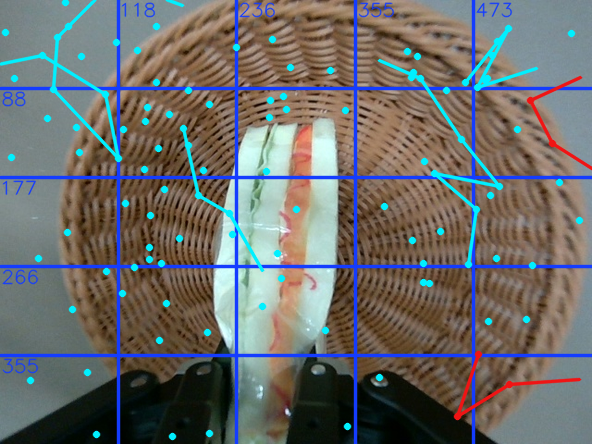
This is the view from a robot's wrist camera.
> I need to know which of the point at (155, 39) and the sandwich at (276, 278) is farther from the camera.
point at (155, 39)
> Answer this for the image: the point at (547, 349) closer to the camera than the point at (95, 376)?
Yes.
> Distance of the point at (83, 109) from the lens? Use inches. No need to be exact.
10
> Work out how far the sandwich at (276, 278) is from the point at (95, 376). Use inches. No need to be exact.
10
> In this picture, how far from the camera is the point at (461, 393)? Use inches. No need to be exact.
9
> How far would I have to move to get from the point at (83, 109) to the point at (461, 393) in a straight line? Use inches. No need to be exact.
12
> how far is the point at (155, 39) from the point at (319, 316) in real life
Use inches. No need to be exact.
6
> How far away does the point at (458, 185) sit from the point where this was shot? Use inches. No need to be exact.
9
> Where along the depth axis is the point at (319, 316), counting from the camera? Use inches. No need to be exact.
6
